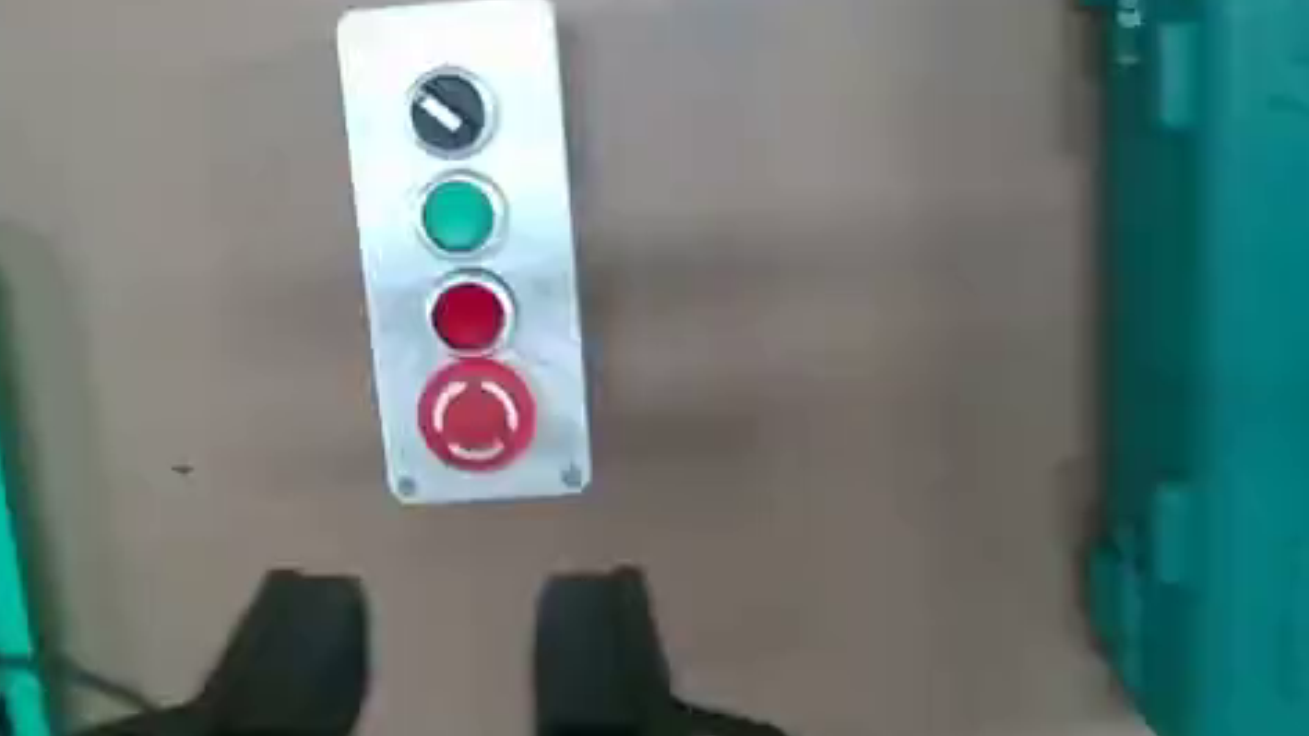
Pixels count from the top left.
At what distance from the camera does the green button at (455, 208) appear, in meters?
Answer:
The depth is 0.347 metres.
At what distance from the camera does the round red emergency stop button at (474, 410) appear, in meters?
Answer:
The depth is 0.353 metres.
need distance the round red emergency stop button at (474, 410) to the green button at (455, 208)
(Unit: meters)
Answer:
0.067 metres or so.
